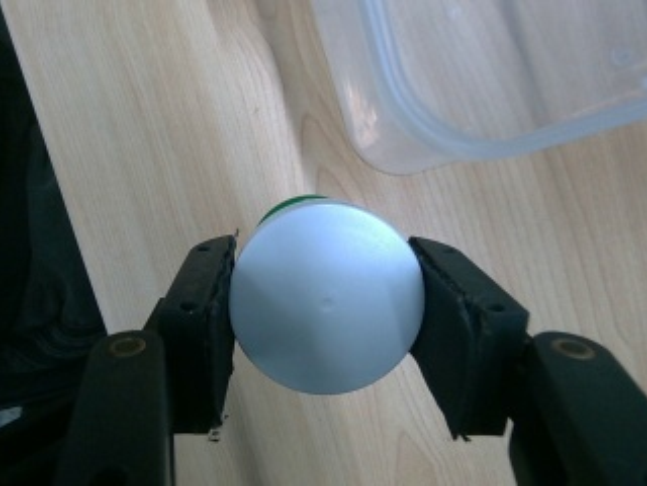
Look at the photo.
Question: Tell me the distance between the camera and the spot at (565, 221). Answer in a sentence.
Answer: From the lens, the spot at (565, 221) is about 244 mm away.

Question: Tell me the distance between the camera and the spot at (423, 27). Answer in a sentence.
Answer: From the lens, the spot at (423, 27) is about 232 mm away.

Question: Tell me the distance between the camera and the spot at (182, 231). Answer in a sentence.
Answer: From the lens, the spot at (182, 231) is about 225 mm away.

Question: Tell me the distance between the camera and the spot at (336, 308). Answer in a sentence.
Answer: From the lens, the spot at (336, 308) is about 88 mm away.

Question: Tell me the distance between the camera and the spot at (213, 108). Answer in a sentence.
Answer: From the lens, the spot at (213, 108) is about 224 mm away.

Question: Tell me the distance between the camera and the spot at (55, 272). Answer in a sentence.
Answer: From the lens, the spot at (55, 272) is about 289 mm away.

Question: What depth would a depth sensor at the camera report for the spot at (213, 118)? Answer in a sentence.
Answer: Seen from the camera, the spot at (213, 118) lies at a depth of 224 mm.

